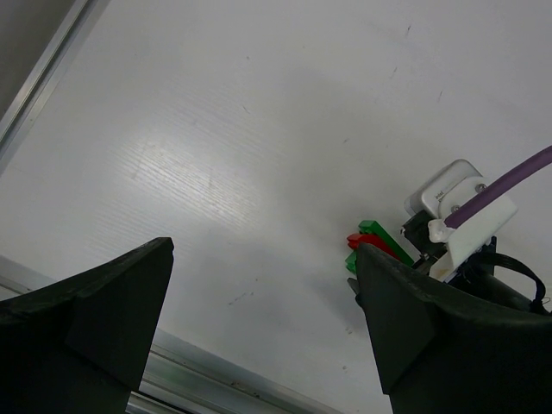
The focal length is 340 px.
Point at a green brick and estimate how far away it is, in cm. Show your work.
Location: (368, 226)
Edge pixels: (361, 222), (409, 256)
Apparent size = sqrt((409 - 361)**2 + (256 - 222)**2) = 59 px
Real size ~ 6.0 cm
Distance from the camera = focal length * real size / apparent size = 340 * 6.0 / 59 = 34.6 cm
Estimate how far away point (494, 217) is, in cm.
20.3
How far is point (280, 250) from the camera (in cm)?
36.4
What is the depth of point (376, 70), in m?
0.39
